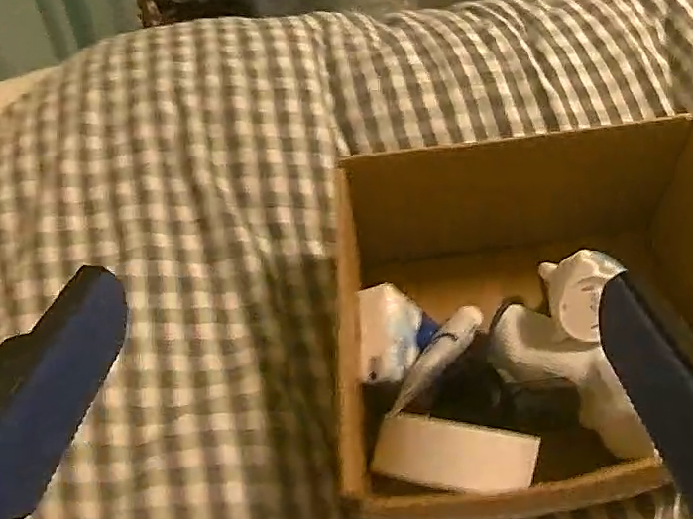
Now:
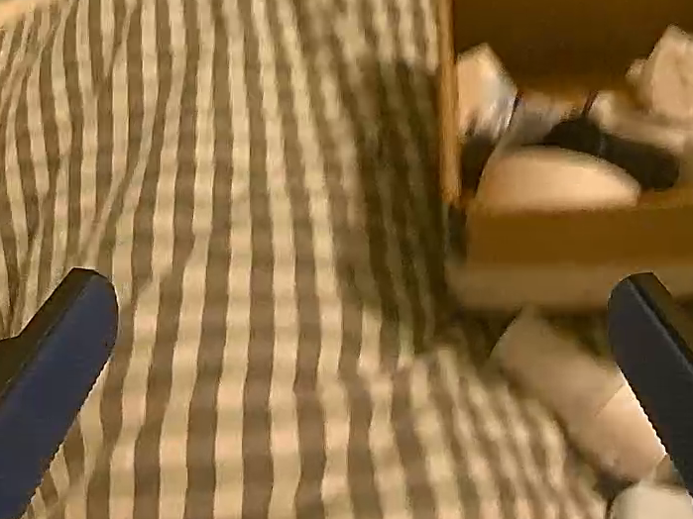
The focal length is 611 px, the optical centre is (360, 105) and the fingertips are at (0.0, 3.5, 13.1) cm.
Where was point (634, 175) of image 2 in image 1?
[531, 433]
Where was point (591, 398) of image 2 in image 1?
out of view
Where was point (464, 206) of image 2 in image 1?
[360, 497]
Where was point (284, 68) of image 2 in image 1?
[187, 286]
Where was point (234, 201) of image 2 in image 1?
[149, 449]
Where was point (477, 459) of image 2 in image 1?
out of view
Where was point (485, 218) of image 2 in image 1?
[380, 506]
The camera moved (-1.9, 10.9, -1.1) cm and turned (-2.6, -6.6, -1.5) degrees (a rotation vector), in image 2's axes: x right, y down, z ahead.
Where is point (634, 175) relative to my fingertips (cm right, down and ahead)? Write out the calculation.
Match in image 1: (531, 433)
Lens distortion: too large to triangulate
Depth: about 25.8 cm
Right of the camera: about 12.5 cm
Down from the camera: about 3.2 cm
From the fingertips = (right, down, depth) - fingertips = (12.5, 3.2, 25.8) - (0.0, 3.5, 13.1) = (12.5, -0.3, 12.7) cm
Between the fingers? no
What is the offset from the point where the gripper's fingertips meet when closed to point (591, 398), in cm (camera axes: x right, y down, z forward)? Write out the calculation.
Match in image 1: out of view, so can't triangulate
Depth: about 23.2 cm
Right of the camera: about 10.1 cm
Down from the camera: about 12.9 cm
From the fingertips = (right, down, depth) - fingertips = (10.1, 12.9, 23.2) - (0.0, 3.5, 13.1) = (10.1, 9.4, 10.1) cm
Between the fingers? no
